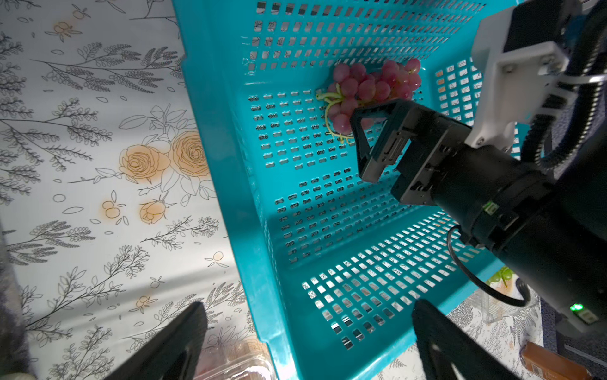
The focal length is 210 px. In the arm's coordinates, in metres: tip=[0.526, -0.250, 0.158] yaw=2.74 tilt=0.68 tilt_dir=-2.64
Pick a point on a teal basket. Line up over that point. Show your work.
Teal basket: pixel (340, 255)
Where the gripper would land: (284, 287)
Error right in the image ≈ 0.099 m
Error up in the image ≈ -0.013 m (as if seen from straight overhead; perspective puts the point's pixel above the landing spot)
Image right, in the arm's axes = (cos(yaw), sin(yaw)) = (cos(2.74), sin(2.74)) = (-0.920, 0.391)
Image up, in the arm's axes = (-sin(yaw), cos(yaw)) = (-0.391, -0.920)
Move = error right × image right + error up × image up = 0.099 × (-0.920, 0.391) + (-0.013) × (-0.391, -0.920) = (-0.086, 0.051) m
Goal = tip + move = (0.526, -0.250) + (-0.086, 0.051) = (0.440, -0.199) m
Length of the move = √((-0.086)² + 0.051²) = 0.100 m
Already lined up (within 0.02 m)? 0.100 ≥ 0.02, so no
